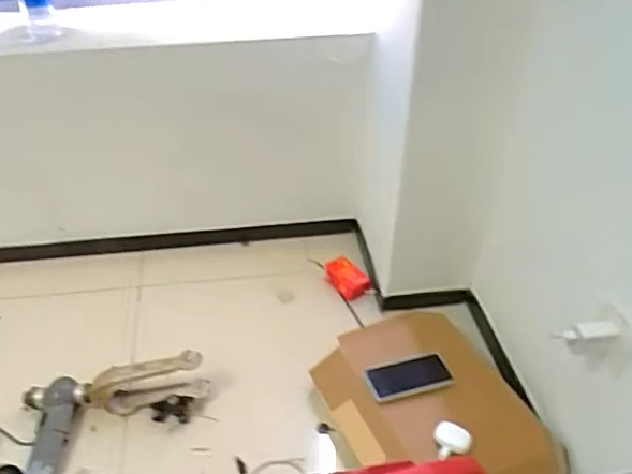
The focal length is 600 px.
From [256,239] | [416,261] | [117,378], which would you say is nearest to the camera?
[117,378]

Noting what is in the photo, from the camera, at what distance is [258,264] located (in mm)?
1549

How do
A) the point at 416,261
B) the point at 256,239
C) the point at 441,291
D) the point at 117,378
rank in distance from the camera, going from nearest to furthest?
the point at 117,378 < the point at 416,261 < the point at 441,291 < the point at 256,239

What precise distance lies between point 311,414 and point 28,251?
0.866m

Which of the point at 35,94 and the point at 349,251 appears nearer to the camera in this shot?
the point at 35,94

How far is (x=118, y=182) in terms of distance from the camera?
1.461 m

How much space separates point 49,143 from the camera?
1389 millimetres

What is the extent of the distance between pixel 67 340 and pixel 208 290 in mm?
355

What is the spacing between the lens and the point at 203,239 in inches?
63.50

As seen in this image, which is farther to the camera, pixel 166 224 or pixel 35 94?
pixel 166 224

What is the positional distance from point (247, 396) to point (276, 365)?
9.0cm

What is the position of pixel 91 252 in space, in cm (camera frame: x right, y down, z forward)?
(-59.7, 4.2, 156.3)

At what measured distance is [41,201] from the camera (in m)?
1.474

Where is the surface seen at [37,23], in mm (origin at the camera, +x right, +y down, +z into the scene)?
(-599, -460, 1252)

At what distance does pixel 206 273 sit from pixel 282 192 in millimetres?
296

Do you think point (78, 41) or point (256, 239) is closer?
point (78, 41)

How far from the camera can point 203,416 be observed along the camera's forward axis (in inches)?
46.54

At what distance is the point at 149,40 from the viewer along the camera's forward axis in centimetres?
125.6

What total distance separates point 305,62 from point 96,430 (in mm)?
921

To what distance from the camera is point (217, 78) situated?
1.380 metres

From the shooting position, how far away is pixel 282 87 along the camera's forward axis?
144.2 cm

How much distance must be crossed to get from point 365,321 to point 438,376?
0.960ft

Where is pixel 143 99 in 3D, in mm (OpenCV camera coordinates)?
(-392, -313, 1341)
